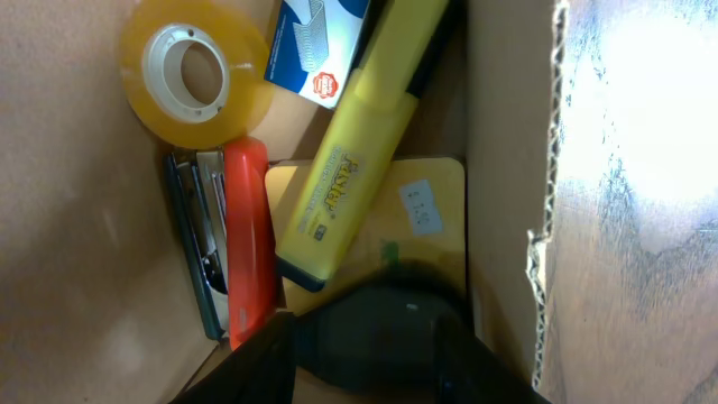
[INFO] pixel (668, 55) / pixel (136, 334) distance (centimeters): 22.1
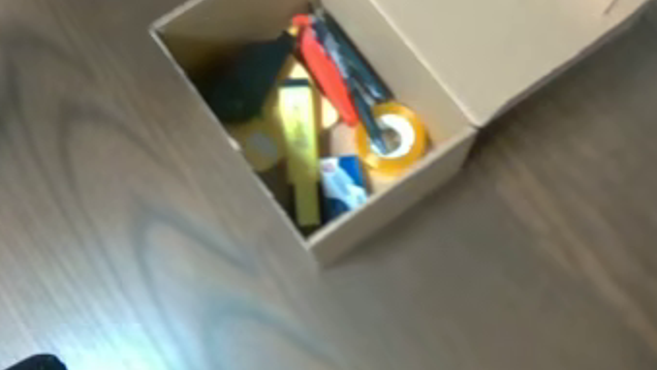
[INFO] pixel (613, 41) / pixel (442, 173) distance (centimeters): 20.6
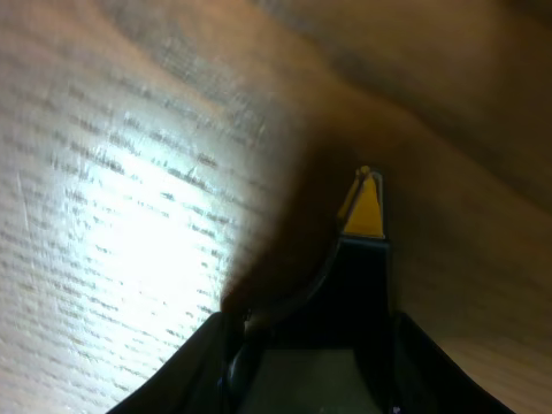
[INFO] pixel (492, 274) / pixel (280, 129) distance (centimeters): 6.4
